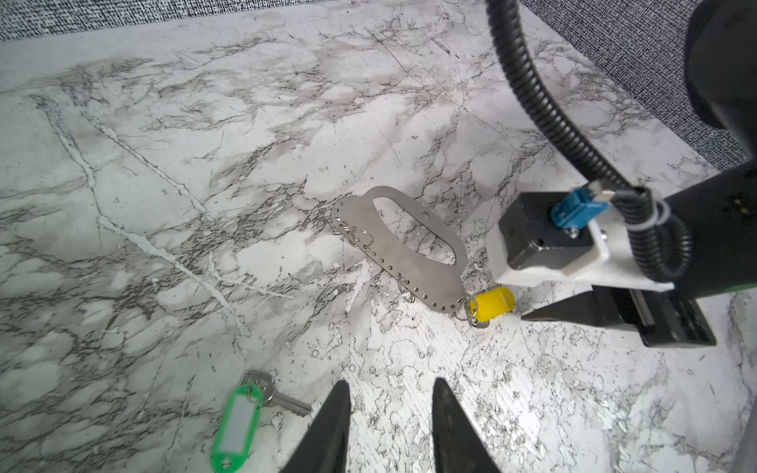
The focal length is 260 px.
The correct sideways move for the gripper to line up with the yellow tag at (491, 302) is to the right.
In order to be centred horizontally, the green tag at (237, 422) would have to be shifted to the right.
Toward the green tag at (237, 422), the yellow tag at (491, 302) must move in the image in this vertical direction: down.
